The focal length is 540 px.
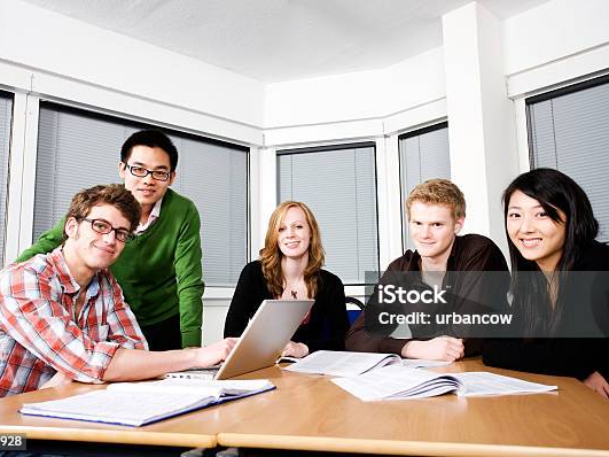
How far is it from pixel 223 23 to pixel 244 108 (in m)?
0.87

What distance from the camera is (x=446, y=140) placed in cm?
372

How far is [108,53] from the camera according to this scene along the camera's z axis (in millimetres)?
3447

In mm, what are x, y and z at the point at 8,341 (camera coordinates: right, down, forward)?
(-688, 263, 1252)

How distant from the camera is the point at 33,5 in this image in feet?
10.2

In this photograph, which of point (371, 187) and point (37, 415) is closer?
point (37, 415)

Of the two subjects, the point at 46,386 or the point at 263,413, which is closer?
the point at 263,413

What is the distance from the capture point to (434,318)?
1996 millimetres

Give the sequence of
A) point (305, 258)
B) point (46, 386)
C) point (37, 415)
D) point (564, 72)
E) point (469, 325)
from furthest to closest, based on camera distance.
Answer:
point (564, 72) > point (305, 258) > point (469, 325) > point (46, 386) > point (37, 415)

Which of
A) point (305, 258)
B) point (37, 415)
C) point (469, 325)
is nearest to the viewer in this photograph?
point (37, 415)

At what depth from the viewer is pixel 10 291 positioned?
47.4 inches

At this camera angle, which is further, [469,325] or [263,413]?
[469,325]

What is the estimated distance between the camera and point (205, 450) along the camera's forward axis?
2.38 ft

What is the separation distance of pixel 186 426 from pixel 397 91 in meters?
3.54

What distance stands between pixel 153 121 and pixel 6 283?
2.65 metres

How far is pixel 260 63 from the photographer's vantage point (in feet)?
13.1

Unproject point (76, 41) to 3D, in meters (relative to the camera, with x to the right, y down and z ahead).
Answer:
(-1.39, -1.14, 3.29)

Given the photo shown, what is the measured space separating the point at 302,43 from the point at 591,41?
175cm

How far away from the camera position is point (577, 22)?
3.01 m

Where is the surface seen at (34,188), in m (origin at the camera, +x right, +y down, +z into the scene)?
(-1.58, -0.23, 3.17)

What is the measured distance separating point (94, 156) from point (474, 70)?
2.44 metres

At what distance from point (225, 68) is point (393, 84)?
4.17 ft

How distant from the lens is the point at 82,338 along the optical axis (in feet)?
3.96
